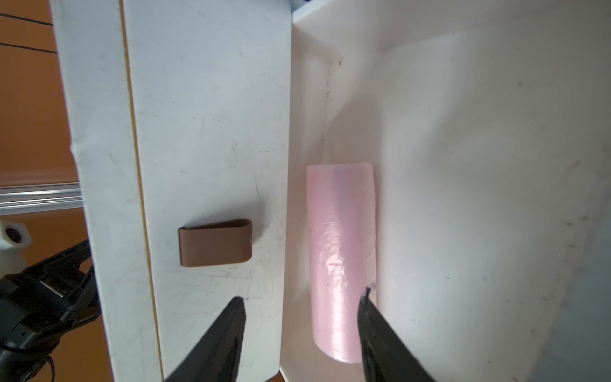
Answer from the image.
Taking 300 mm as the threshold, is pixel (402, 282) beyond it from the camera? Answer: no
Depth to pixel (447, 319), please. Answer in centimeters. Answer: about 13.0 cm
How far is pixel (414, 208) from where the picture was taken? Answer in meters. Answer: about 0.140 m
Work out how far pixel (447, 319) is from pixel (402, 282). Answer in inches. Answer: about 1.2 in
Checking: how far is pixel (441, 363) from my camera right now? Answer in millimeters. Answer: about 135 mm
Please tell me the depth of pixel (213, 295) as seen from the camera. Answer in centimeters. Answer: about 12.7 cm
